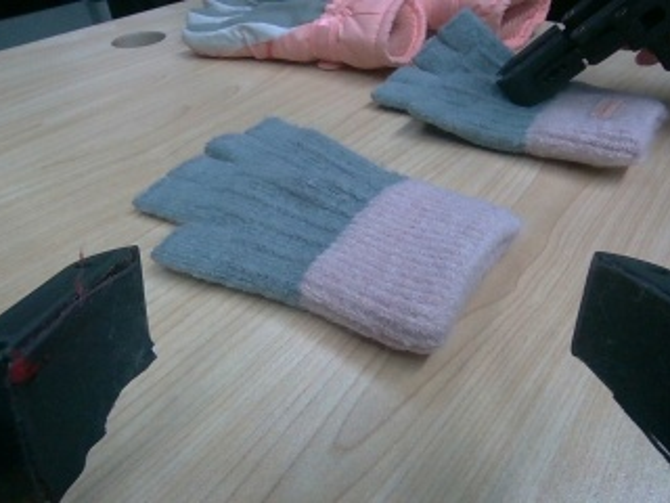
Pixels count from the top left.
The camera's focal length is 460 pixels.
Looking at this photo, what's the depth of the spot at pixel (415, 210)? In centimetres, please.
~17.9 cm.
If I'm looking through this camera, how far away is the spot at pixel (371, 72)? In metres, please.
~0.338 m.
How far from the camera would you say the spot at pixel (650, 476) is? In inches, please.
~4.8 in.
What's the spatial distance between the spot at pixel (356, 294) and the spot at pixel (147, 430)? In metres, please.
~0.077 m.
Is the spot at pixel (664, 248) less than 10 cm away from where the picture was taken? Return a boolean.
False
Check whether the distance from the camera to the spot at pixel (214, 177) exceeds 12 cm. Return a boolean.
True
